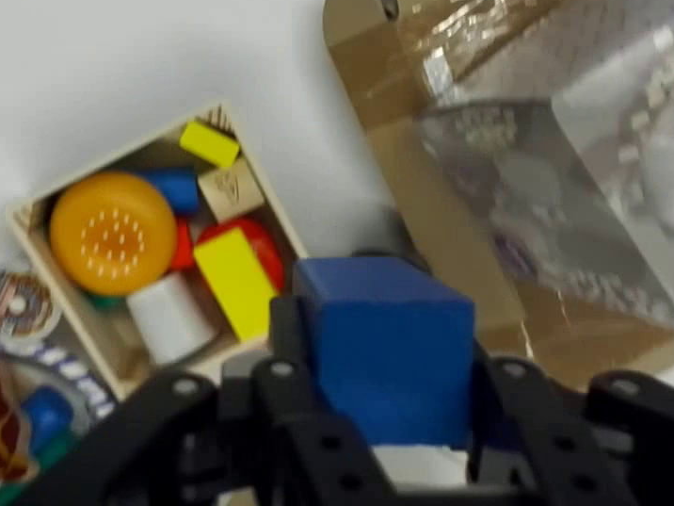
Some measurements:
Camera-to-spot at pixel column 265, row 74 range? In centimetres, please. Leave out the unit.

39.8

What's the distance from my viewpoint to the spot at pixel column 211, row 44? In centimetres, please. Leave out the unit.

38.7

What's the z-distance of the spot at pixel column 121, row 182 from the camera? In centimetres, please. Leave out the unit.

35.2

